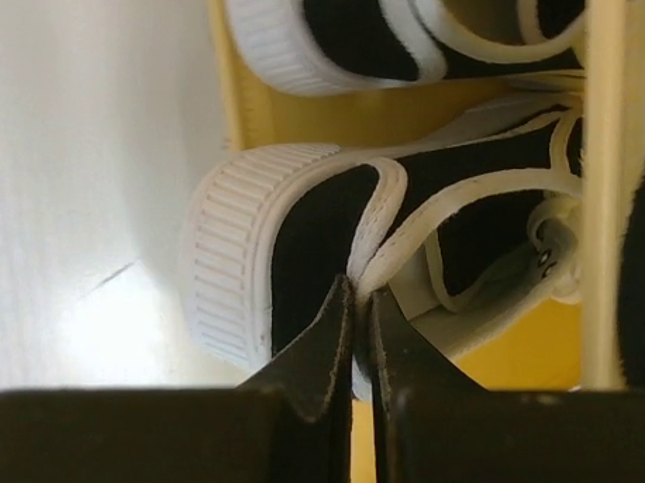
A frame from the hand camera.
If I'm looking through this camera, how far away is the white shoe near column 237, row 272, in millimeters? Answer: 150 millimeters
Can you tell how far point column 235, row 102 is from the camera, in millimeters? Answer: 205 millimeters
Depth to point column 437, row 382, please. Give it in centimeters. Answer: 8.0 centimeters
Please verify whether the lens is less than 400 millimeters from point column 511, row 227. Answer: yes
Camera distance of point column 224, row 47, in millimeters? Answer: 199 millimeters
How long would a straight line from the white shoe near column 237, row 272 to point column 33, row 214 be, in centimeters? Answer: 8.1 centimeters
